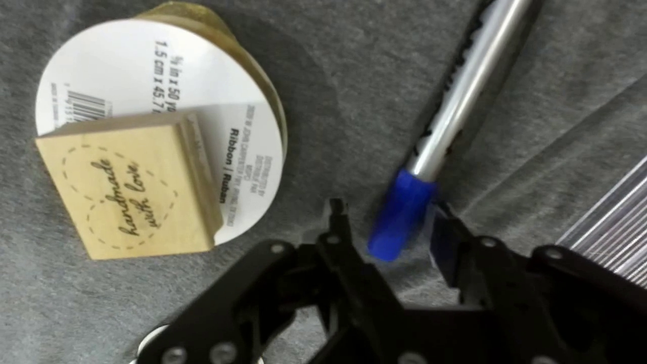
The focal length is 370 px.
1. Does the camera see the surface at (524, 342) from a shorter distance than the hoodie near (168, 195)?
not in the image
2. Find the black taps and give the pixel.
not in frame
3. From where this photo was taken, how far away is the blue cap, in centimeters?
17.3 centimetres
